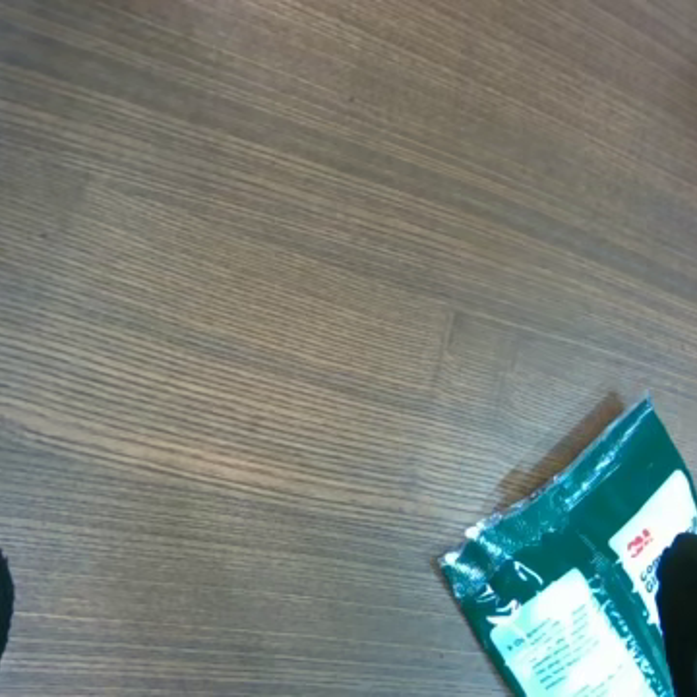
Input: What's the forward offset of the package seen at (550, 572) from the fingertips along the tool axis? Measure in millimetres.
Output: 144 mm or so.
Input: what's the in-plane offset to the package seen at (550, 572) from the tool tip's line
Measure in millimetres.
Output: Move the gripper 97 mm to the right and 147 mm down.
